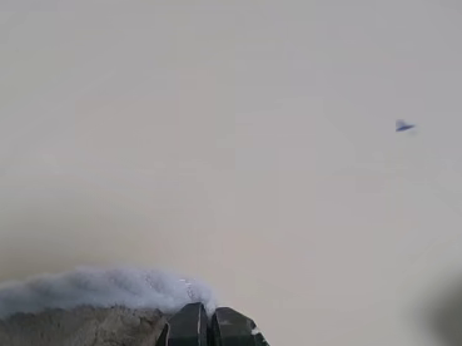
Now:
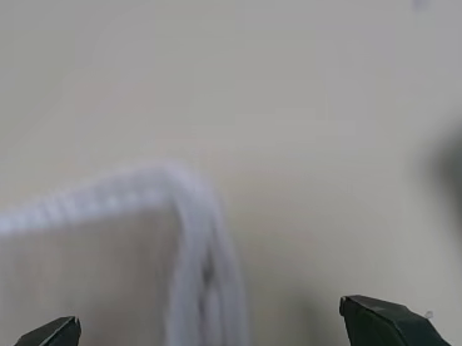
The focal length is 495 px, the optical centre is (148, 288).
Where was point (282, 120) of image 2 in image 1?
[316, 205]
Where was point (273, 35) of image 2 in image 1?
[295, 103]
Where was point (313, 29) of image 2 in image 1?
[339, 107]
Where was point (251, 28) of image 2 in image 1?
[269, 88]
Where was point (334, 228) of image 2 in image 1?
[387, 344]
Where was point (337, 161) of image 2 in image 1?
[382, 264]
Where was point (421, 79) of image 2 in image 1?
[456, 188]
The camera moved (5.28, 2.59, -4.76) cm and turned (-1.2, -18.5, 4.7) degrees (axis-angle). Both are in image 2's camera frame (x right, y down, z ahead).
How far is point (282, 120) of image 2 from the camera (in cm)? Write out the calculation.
Match in image 1: (316, 205)
Lens distortion: small
Without the rotation = (316, 205) rotated by (1.2, 18.5, -4.7) degrees = (515, 154)
Disparity in x = 515 - 282 = 233 px
Pixels from centre = 515 - 148 = 367 px
Depth = (focal length * move right - pixels from centre * move ahead) / disparity = (495 * 5.28 - 367 * (-4.76)) / 233 = (2613.6 - (-1746.92)) / 233 = 4360.52 / 233 = 18.7 cm
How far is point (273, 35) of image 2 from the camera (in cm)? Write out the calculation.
Match in image 1: (295, 103)
Lens distortion: small
Without the rotation = (295, 103) rotated by (1.2, 18.5, -4.7) degrees = (477, 38)
Disparity in x = 477 - 273 = 204 px
Pixels from centre = 477 - 148 = 329 px
Depth = (focal length * move right - pixels from centre * move ahead) / disparity = (495 * 5.28 - 329 * (-4.76)) / 204 = (2613.6 - (-1566.04)) / 204 = 4179.64 / 204 = 20.5 cm
